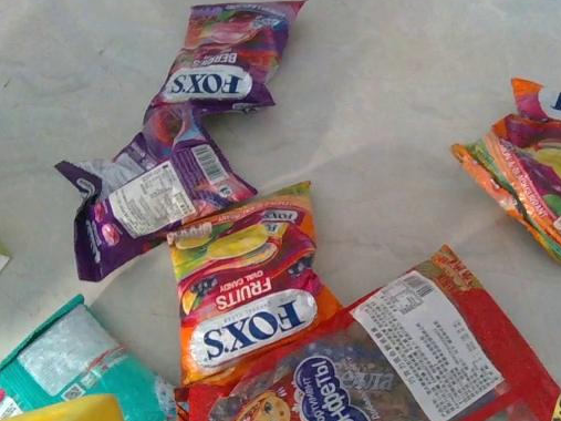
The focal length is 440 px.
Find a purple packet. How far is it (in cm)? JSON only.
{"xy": [154, 187], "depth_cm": 35.7}
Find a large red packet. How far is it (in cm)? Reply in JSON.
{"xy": [409, 407], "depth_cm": 26.0}
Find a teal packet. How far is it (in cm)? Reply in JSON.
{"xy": [71, 359], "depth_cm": 32.1}
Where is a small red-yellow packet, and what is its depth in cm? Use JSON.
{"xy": [252, 295], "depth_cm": 31.7}
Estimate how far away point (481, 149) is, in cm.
32.6
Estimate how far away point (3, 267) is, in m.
0.398
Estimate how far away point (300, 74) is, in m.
0.454
